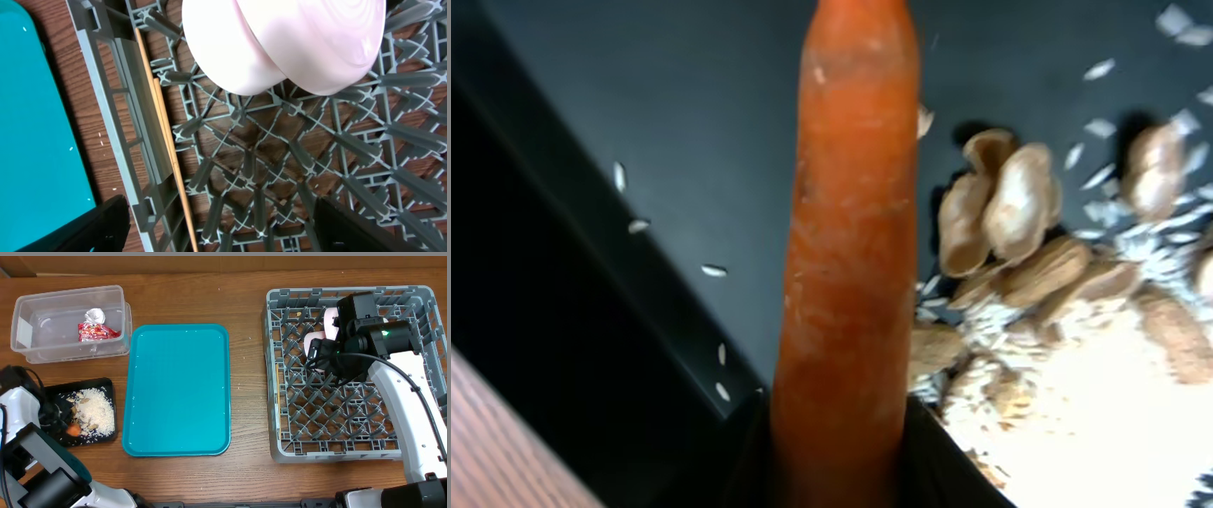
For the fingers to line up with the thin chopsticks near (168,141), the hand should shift six centimetres left.
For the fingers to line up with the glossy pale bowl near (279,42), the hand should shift three centimetres right.
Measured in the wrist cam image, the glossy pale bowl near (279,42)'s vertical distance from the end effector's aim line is six centimetres up.
